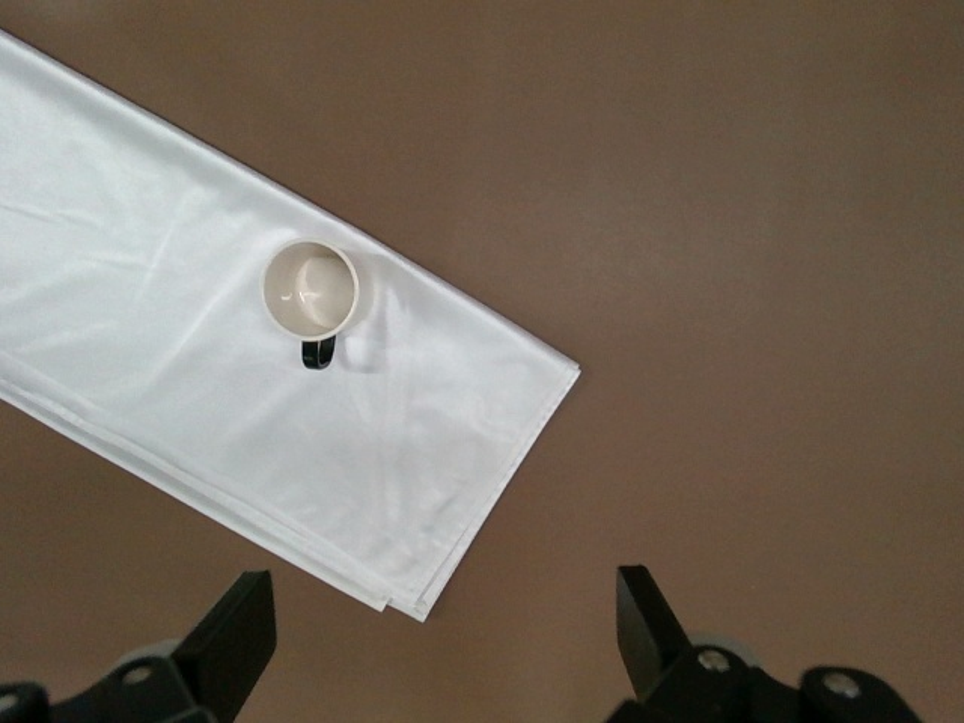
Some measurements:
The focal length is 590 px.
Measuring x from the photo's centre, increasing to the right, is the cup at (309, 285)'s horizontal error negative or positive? Negative
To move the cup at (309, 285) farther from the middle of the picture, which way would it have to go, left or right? Left
